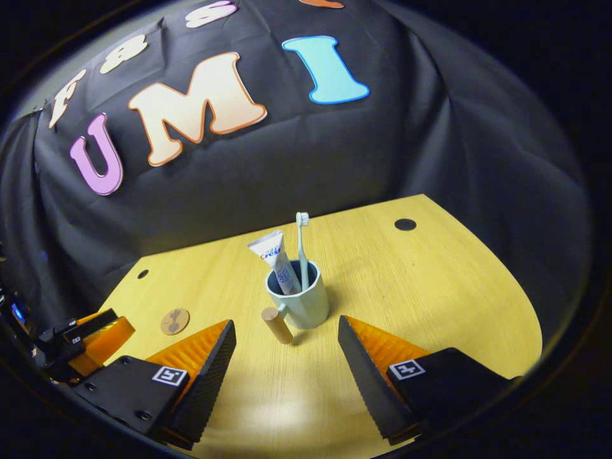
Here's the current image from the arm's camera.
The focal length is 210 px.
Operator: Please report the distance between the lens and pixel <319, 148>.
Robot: 0.531 m.
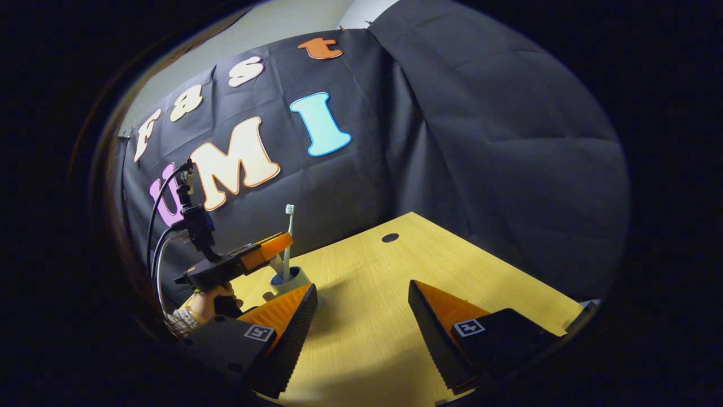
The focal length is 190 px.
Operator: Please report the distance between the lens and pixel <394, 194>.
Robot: 0.741 m.
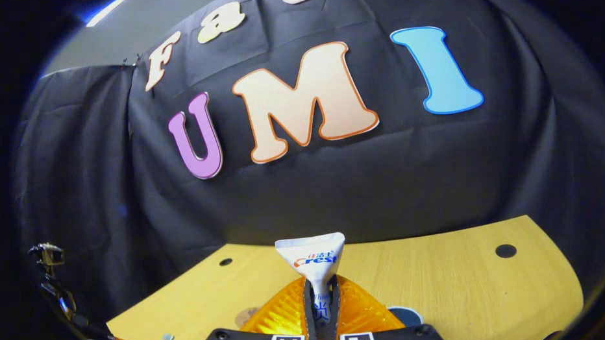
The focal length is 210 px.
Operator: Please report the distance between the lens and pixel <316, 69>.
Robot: 0.532 m.
